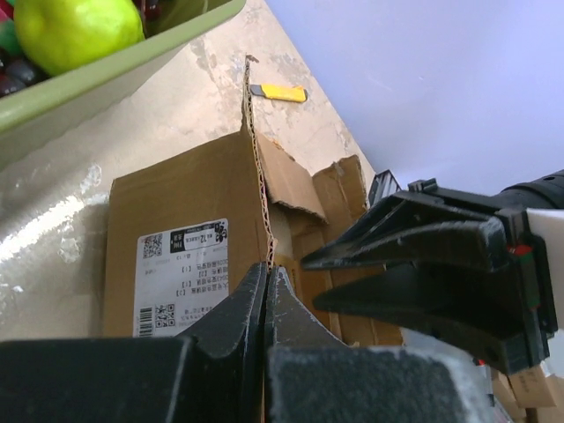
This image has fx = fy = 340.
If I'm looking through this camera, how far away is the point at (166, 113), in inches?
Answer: 15.4 in
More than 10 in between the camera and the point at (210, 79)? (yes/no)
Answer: Yes
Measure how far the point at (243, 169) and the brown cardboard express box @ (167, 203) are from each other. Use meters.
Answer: 0.063 m
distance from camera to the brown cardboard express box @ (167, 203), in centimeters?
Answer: 22.1 cm
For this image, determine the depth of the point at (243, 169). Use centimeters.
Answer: 19.1 cm
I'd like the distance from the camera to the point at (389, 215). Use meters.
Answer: 0.219 m
